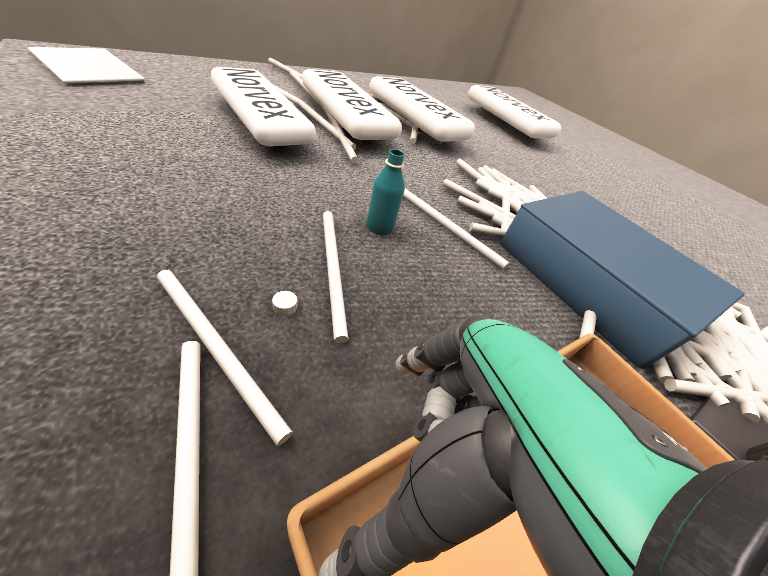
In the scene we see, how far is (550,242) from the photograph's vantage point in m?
0.481

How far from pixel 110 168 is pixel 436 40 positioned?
80.74 inches

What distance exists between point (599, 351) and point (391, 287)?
0.873 ft

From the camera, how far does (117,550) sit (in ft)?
0.687

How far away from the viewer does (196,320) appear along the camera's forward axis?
322mm

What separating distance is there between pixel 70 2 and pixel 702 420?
6.748ft

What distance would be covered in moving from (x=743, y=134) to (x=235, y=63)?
2.056 meters

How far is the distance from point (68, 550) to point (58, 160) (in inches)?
21.29

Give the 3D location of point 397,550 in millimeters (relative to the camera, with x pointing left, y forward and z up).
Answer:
(-4, 103, -86)

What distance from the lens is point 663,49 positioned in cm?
149.5

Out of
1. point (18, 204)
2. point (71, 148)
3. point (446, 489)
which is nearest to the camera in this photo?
point (446, 489)

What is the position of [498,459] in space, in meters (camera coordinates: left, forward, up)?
(-0.030, 0.083, -0.046)

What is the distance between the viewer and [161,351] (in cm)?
30.8

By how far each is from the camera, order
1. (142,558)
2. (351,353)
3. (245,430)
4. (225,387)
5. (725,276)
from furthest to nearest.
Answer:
(725,276), (351,353), (225,387), (245,430), (142,558)

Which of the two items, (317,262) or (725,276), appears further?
(725,276)

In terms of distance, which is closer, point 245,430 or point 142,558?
point 142,558

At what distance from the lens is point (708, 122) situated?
1.431 metres

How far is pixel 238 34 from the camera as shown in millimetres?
1412

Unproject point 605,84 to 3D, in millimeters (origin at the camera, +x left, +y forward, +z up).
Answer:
(-1218, 1718, 1119)

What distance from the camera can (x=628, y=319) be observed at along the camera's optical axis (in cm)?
41.6

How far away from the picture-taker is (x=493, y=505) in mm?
84

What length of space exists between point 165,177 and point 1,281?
0.823 feet
